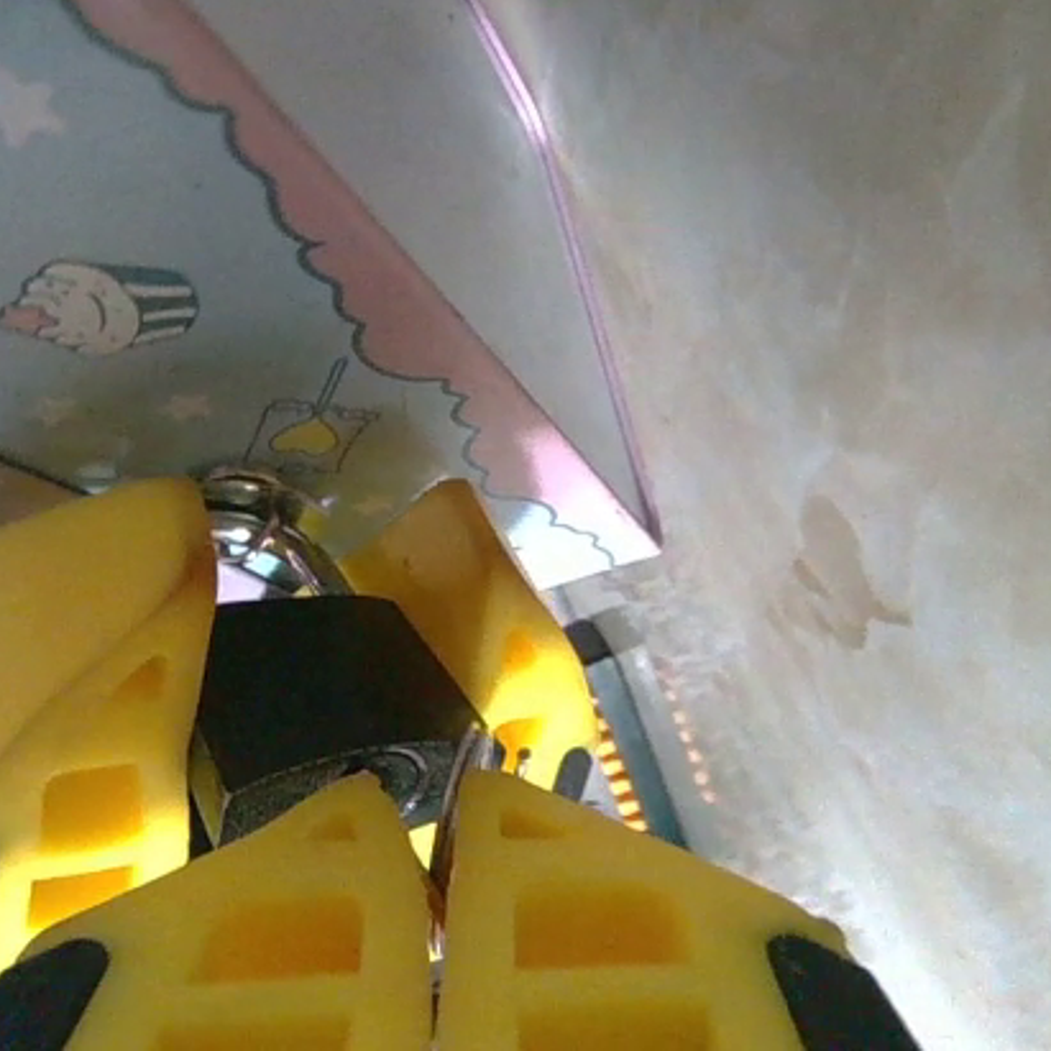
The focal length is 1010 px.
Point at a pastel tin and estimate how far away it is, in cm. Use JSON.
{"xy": [116, 131], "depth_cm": 8.2}
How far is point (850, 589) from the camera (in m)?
0.179
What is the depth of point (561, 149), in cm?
25.2
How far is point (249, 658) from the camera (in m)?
0.103
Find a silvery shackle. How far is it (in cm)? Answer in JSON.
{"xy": [246, 517], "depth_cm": 12.3}
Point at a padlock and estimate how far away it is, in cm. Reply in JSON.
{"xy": [331, 681], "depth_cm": 10.3}
